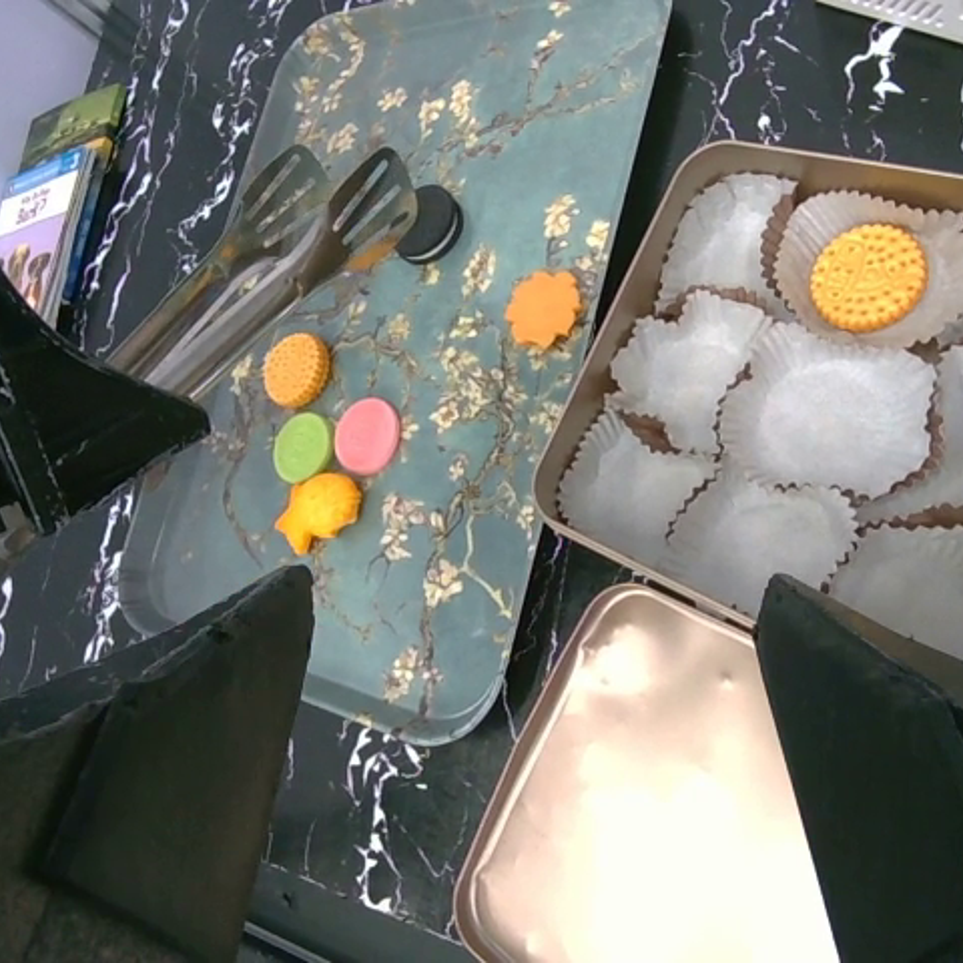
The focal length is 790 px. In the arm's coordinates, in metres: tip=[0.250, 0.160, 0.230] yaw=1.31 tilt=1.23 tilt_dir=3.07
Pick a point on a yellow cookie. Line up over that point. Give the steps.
Yellow cookie: pixel (869, 279)
Going straight down, the gripper lands at: (781, 673)
Offset right in the image ≈ 0.059 m
Offset up in the image ≈ 0.160 m
Image right, in the arm's axes = (cos(yaw), sin(yaw)) = (cos(1.31), sin(1.31)) = (0.258, 0.966)
Image up, in the arm's axes = (-sin(yaw), cos(yaw)) = (-0.966, 0.258)
Move = offset right * image right + offset up * image up = 0.059 * (0.258, 0.966) + 0.160 * (-0.966, 0.258) = (-0.139, 0.098) m
Target = tip + move = (0.250, 0.160) + (-0.139, 0.098) = (0.111, 0.258) m
Length of the move = sqrt((-0.139)^2 + 0.098^2) = 0.170 m
Lined up before the move (within 0.02 m)? 0.170 >= 0.02, so no
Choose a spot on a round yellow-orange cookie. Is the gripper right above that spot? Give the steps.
Round yellow-orange cookie: pixel (297, 362)
Going straight down, the gripper lands at: (781, 673)
Offset right in the image ≈ -0.264 m
Offset up in the image ≈ 0.197 m
Image right, in the arm's axes = (cos(yaw), sin(yaw)) = (cos(1.31), sin(1.31)) = (0.258, 0.966)
Image up, in the arm's axes = (-sin(yaw), cos(yaw)) = (-0.966, 0.258)
Move = offset right * image right + offset up * image up = -0.264 * (0.258, 0.966) + 0.197 * (-0.966, 0.258) = (-0.258, -0.204) m
Target = tip + move = (0.250, 0.160) + (-0.258, -0.204) = (-0.008, -0.044) m
Length of the move = sqrt((-0.258)^2 + (-0.204)^2) = 0.329 m
Lined up (within 0.02 m)? 0.329 >= 0.02, so no
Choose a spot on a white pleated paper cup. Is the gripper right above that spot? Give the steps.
White pleated paper cup: pixel (961, 271)
Going straight down, the gripper lands at: (781, 673)
Offset right in the image ≈ 0.092 m
Offset up in the image ≈ 0.151 m
Image right, in the arm's axes = (cos(yaw), sin(yaw)) = (cos(1.31), sin(1.31)) = (0.258, 0.966)
Image up, in the arm's axes = (-sin(yaw), cos(yaw)) = (-0.966, 0.258)
Move = offset right * image right + offset up * image up = 0.092 * (0.258, 0.966) + 0.151 * (-0.966, 0.258) = (-0.122, 0.128) m
Target = tip + move = (0.250, 0.160) + (-0.122, 0.128) = (0.128, 0.288) m
Length of the move = sqrt((-0.122)^2 + 0.128^2) = 0.177 m
Lined up (within 0.02 m)? 0.177 >= 0.02, so no
